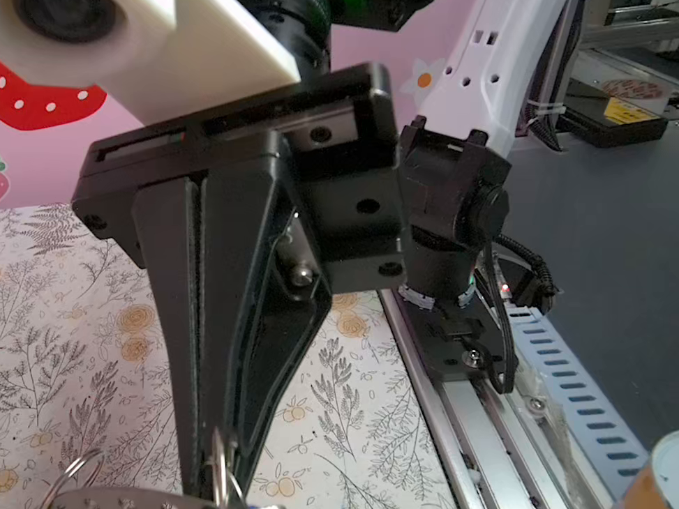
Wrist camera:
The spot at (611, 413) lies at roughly 15.5 in from the camera.
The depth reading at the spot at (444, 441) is 14.4 in.
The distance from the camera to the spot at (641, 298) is 19.5 in.
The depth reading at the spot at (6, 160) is 23.9 in.
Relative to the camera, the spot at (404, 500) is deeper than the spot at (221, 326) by 8.5 in.
